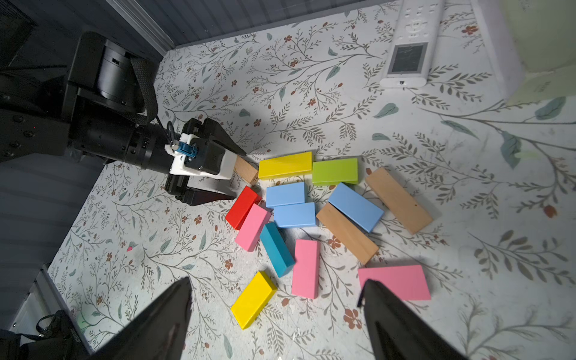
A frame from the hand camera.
The real width of the yellow block located at (259, 291) is roughly 3 centimetres.
The real width of the pink block located at (307, 253) is roughly 3 centimetres.
The depth of the white remote located at (406, 69) is 27 centimetres.
